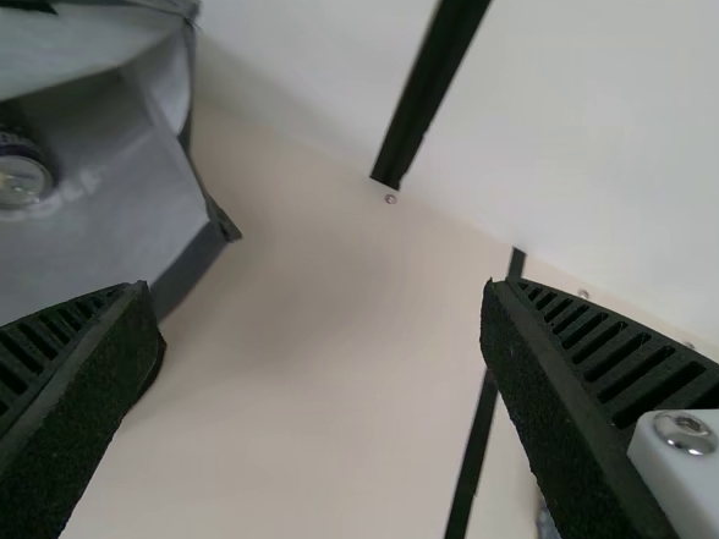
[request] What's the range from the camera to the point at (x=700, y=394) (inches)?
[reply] The point at (x=700, y=394) sits about 2.8 in away.
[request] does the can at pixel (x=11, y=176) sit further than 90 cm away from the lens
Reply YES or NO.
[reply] NO
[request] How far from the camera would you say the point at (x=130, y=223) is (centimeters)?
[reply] I'd estimate 36.1 cm.
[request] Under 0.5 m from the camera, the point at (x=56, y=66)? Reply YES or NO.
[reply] YES
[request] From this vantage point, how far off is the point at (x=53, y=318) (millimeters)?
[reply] Its depth is about 93 mm.
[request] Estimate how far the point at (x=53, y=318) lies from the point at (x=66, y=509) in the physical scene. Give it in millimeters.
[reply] Estimated: 36 mm.
